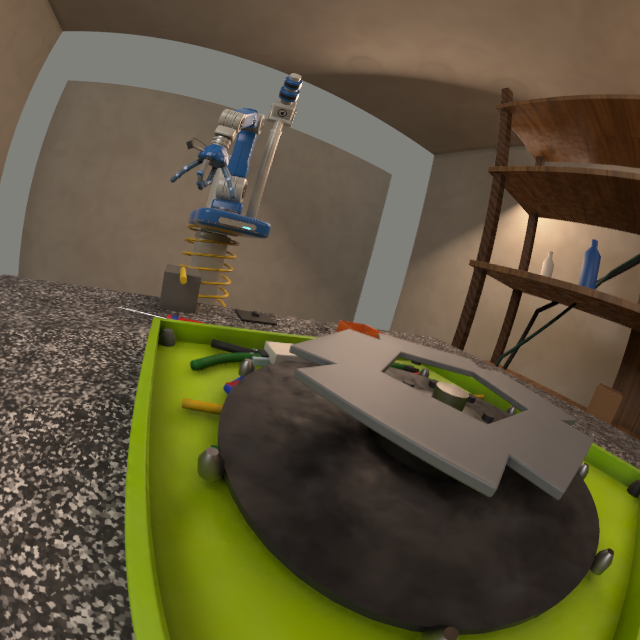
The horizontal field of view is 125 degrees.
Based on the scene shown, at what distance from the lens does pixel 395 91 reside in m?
2.051

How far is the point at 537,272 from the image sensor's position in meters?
2.011

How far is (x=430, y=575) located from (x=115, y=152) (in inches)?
164.49

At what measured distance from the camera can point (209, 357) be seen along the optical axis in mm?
409

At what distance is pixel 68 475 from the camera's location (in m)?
0.156

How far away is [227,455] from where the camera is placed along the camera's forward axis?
216mm

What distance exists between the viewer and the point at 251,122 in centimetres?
90.9

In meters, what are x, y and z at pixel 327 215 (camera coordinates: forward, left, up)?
(4.110, -0.110, 1.535)

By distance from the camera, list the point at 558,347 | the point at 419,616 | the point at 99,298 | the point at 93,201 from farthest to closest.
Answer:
the point at 93,201
the point at 558,347
the point at 99,298
the point at 419,616

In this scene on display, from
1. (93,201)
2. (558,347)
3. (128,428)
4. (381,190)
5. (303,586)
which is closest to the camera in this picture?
(303,586)

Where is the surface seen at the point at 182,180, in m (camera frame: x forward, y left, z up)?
(3.079, 1.712, 1.737)

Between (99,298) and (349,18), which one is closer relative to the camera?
(99,298)

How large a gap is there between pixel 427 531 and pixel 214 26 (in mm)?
2969

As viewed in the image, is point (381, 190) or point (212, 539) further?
point (381, 190)

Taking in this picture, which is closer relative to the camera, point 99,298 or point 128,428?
point 128,428

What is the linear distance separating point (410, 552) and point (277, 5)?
2577 millimetres

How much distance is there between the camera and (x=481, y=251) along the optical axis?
57.08 inches

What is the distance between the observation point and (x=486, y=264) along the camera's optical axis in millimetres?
1397

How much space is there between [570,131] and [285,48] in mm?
2260

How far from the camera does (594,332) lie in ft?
4.993

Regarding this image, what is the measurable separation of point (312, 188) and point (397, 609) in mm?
4294

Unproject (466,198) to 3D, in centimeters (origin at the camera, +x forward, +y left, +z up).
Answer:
(272.3, -159.7, 132.4)

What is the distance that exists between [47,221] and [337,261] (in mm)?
4211
